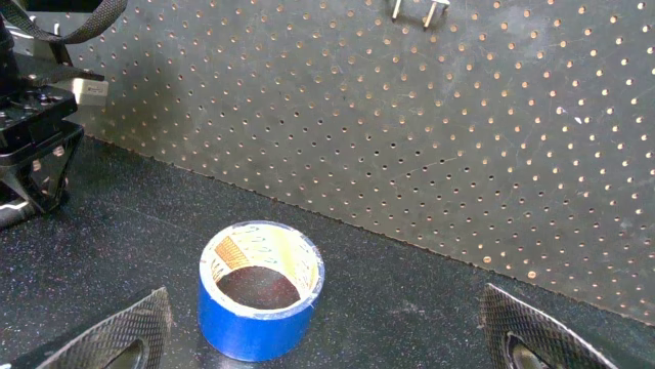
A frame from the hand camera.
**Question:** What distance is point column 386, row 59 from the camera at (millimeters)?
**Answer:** Around 304 mm.

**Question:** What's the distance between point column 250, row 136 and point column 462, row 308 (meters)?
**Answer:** roughly 0.274 m

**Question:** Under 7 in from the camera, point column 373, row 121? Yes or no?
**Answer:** No

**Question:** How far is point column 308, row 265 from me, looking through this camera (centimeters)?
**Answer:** Close to 26.5 cm.

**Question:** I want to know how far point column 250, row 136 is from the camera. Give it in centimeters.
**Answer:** Looks like 36.1 cm.

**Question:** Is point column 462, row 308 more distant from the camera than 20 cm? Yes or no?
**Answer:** Yes

